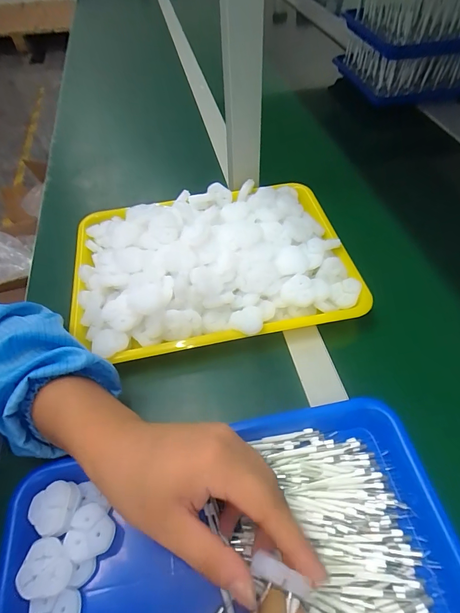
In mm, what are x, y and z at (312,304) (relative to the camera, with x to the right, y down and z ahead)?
(90, -2, 386)

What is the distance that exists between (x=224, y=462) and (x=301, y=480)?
0.11m

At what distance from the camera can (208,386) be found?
393mm

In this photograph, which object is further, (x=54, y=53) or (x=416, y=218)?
(x=54, y=53)

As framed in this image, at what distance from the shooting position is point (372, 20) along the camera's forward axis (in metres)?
0.74

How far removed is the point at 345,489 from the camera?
286 millimetres

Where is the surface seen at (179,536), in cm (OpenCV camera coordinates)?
(-3.0, 13.6, 21.0)

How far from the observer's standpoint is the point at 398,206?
1.00 meters

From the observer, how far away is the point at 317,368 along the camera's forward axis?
0.40 meters

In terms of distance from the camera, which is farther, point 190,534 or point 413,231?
point 413,231

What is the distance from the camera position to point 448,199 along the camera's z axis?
2.987 feet

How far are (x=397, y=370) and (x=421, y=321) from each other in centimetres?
16.4

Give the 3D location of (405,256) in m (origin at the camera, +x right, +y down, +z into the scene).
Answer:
(0.517, -0.147, 1.045)

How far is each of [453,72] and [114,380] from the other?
0.86 m

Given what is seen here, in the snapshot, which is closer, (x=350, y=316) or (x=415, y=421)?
(x=350, y=316)

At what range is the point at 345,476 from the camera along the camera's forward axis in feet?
0.95

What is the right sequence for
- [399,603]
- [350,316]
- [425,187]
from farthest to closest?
[425,187], [350,316], [399,603]

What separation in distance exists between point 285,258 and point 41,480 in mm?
313

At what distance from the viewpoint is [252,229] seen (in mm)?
413

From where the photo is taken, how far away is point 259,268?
1.280 ft

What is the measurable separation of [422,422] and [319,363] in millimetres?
868

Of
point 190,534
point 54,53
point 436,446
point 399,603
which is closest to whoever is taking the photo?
point 190,534
